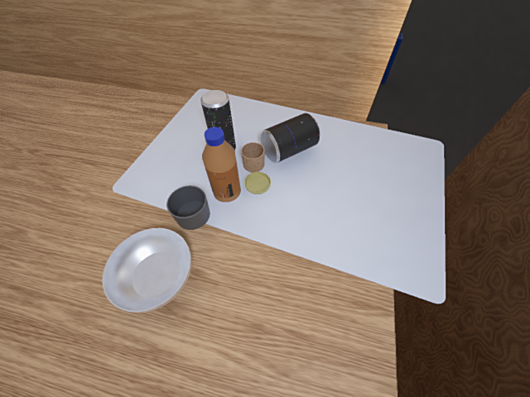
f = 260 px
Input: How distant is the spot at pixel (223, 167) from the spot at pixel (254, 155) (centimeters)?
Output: 16
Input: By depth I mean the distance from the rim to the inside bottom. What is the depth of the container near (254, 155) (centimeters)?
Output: 4
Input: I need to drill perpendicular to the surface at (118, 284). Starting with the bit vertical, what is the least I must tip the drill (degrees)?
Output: 49
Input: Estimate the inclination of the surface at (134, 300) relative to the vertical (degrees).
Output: 51
